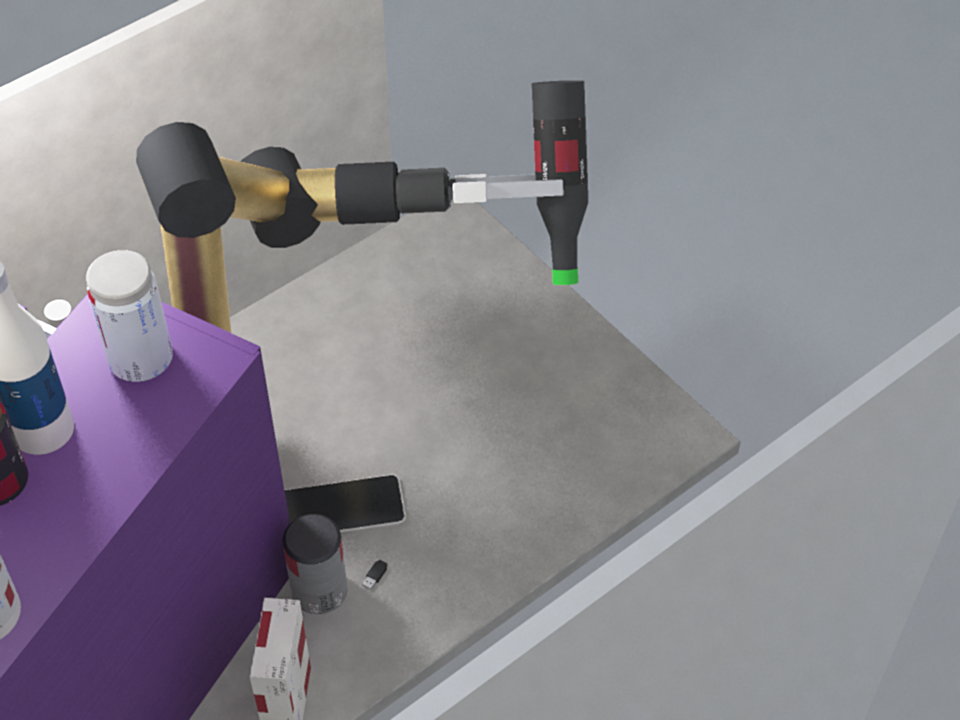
| depth at the box at [280, 662] | 1.72m |
| the phone at [352, 503] z distance from camera | 2.02m |
| camera-to-jar at [129, 315] distance | 1.53m |
| distance camera to the point at [155, 422] | 1.59m |
| the USB stick at [375, 574] z-depth | 1.96m |
| Euclidean the USB stick at [375, 574]–the phone at [352, 503] | 0.10m |
